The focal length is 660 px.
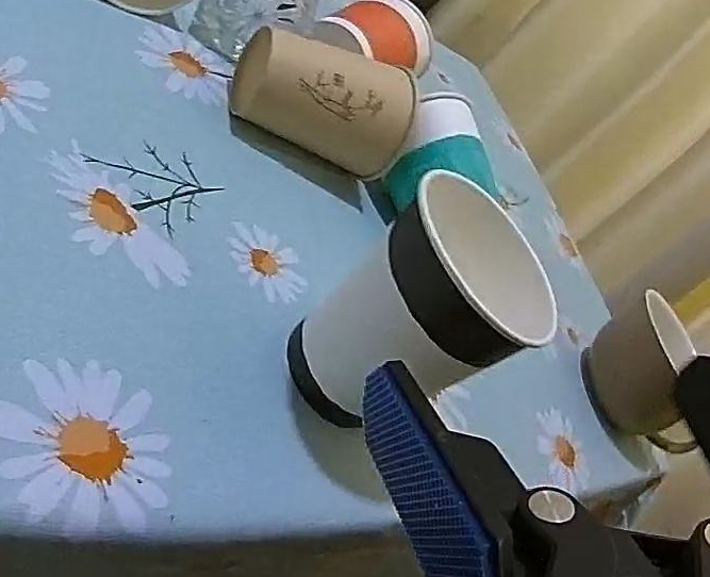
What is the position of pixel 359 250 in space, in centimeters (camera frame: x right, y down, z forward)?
(0.2, -2.0, 35.2)

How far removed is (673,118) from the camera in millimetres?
1015

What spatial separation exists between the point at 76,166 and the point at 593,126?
1097 mm

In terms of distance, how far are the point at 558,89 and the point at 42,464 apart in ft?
4.022

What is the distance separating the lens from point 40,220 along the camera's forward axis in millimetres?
215

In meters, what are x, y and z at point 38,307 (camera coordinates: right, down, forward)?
(-0.102, 0.008, 0.197)

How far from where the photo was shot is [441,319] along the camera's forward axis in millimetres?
217

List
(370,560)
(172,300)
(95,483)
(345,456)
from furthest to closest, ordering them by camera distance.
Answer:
(370,560), (345,456), (172,300), (95,483)

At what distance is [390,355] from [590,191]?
3.306 ft

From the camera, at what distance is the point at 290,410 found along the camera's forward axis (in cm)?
25.5

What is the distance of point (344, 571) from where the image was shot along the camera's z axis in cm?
35.1

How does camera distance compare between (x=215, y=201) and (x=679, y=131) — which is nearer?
(x=215, y=201)

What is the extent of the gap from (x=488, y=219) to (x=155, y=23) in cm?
22.2

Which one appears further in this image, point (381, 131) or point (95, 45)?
point (381, 131)

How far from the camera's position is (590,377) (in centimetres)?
48.4

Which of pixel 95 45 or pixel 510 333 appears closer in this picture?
pixel 510 333

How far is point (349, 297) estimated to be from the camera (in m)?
0.244

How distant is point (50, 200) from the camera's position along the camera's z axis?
0.223 meters

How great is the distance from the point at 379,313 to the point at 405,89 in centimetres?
16.6

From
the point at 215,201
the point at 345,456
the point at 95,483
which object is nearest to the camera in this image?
the point at 95,483

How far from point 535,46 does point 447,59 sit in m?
0.645

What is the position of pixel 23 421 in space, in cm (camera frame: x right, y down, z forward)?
(-9.4, 4.2, 17.3)

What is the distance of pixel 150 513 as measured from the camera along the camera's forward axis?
0.187 metres
